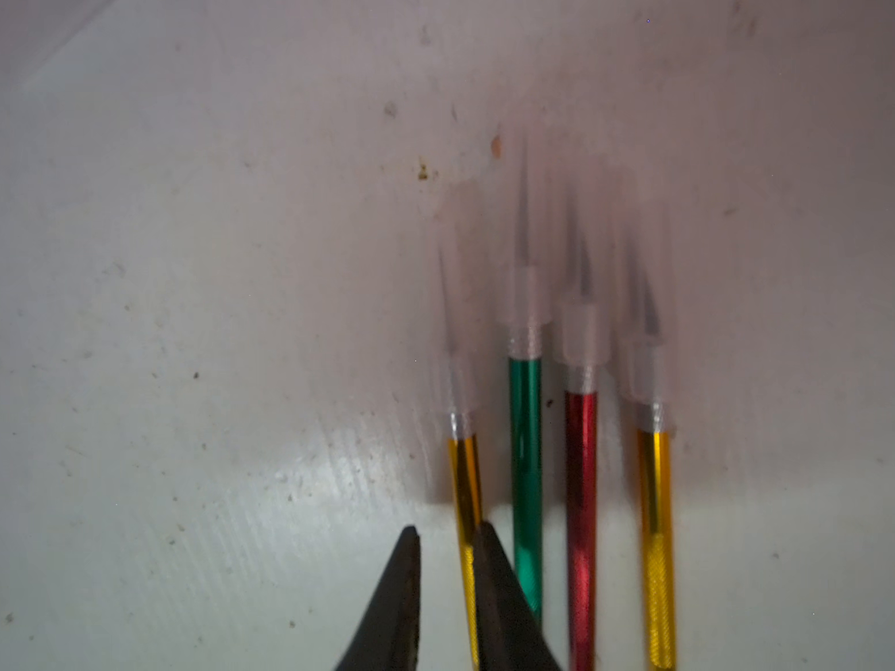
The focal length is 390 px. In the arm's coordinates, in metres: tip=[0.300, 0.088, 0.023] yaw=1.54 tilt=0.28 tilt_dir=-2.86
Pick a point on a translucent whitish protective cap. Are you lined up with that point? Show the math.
Translucent whitish protective cap: pixel (452, 367)
Going straight down, the gripper lands at: (456, 517)
Error right in the image ≈ -0.002 m
Error up in the image ≈ 0.038 m
Image right, in the arm's axes = (cos(yaw), sin(yaw)) = (cos(1.54), sin(1.54)) = (0.031, 1.000)
Image up, in the arm's axes = (-sin(yaw), cos(yaw)) = (-1.000, 0.031)
Move = error right × image right + error up × image up = -0.002 × (0.031, 1.000) + 0.038 × (-1.000, 0.031) = (-0.038, -0.001) m
New position = tip + move = (0.300, 0.088) + (-0.038, -0.001) = (0.262, 0.087) m
Length of the move = √((-0.038)² + (-0.001)²) = 0.038 m
Lined up (within 0.02 m)? 0.038 ≥ 0.02, so no
